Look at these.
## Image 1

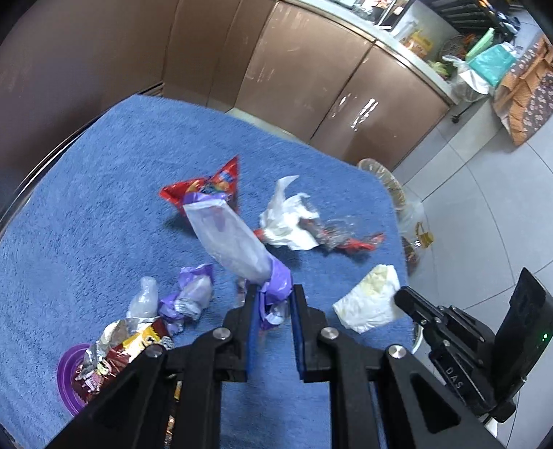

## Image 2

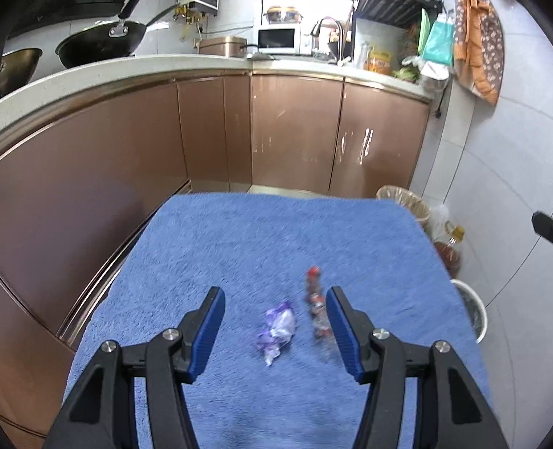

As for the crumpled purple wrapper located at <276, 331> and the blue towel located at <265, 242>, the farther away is the blue towel.
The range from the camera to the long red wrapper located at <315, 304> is 27.4 cm.
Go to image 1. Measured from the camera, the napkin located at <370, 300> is 18.9 cm away.
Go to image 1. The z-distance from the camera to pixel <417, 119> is 80.7 cm.
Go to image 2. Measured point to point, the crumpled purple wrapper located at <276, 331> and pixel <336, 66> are 107.1 cm apart.
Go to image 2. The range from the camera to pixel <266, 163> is 122.2 cm.
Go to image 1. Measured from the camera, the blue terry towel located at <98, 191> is 20.8 cm away.
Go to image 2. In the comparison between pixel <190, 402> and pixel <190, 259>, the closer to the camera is pixel <190, 402>.
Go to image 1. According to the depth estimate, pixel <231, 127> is 35.0 cm from the camera.
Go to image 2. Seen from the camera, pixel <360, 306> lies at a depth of 28.4 cm.
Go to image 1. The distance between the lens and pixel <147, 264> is 19.6 cm.
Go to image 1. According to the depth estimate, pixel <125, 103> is 29.8 cm from the camera.
